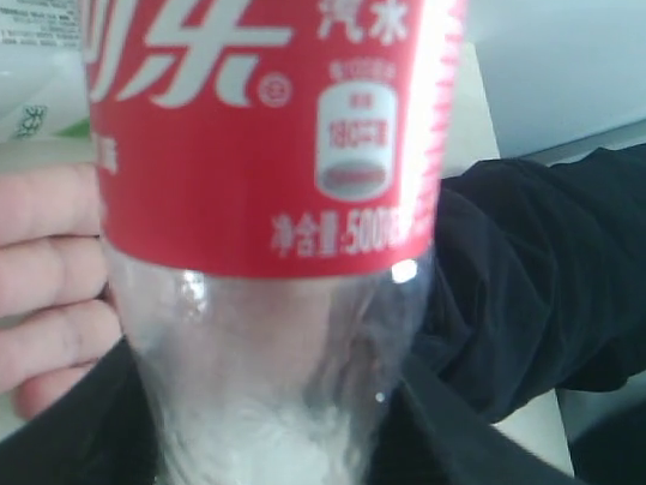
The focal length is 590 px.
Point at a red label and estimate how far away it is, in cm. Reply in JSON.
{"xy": [271, 85], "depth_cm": 6.2}
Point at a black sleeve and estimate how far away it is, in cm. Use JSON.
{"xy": [538, 307], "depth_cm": 30.4}
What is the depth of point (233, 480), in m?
0.084
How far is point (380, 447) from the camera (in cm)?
9.1
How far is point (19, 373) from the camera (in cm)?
14.3
